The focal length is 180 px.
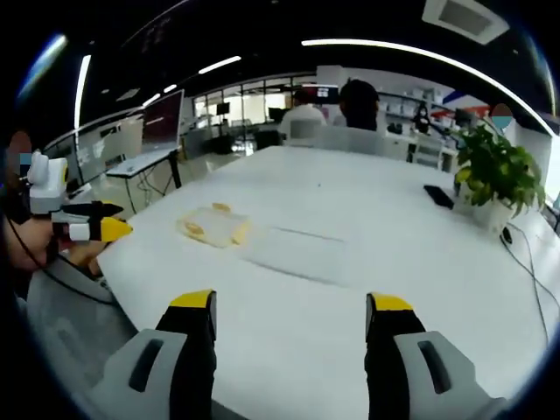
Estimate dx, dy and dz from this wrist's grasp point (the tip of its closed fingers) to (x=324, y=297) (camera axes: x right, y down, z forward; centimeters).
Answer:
(4.0, 6.4, 11.3)

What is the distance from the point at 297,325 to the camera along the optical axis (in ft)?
0.667

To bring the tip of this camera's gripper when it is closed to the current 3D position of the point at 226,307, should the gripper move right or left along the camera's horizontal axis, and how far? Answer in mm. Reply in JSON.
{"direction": "left", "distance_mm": 98}

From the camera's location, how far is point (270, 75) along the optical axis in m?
4.695

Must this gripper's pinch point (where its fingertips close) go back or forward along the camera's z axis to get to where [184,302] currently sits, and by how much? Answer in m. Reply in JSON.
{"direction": "back", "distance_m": 0.044}

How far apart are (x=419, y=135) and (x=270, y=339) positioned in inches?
124.38

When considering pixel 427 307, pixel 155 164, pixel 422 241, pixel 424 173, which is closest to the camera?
pixel 427 307

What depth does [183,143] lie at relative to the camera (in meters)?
4.088

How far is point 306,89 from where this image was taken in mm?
2776

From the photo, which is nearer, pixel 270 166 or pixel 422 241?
pixel 422 241

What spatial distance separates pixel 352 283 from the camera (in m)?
0.258

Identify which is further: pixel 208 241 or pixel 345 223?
pixel 345 223

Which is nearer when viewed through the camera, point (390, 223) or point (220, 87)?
point (390, 223)

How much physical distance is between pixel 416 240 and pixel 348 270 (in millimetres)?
192

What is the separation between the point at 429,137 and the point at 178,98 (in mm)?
3138

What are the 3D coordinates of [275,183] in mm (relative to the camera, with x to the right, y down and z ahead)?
(-43, -100, 616)

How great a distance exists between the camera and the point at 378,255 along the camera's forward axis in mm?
303

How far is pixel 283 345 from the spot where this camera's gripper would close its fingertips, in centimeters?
11.6

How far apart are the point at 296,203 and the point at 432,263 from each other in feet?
1.175

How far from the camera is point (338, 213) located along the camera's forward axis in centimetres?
43.5

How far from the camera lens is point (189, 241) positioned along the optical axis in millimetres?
350

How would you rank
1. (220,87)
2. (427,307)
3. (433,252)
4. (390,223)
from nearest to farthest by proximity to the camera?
(427,307) → (433,252) → (390,223) → (220,87)

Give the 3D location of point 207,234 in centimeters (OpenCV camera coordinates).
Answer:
(-17.1, 4.7, 36.9)

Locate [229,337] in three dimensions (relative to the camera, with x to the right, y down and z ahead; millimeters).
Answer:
(-73, 155, 186)

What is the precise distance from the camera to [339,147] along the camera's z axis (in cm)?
108.5

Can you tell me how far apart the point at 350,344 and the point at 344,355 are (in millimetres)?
17

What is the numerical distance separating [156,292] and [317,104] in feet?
11.515
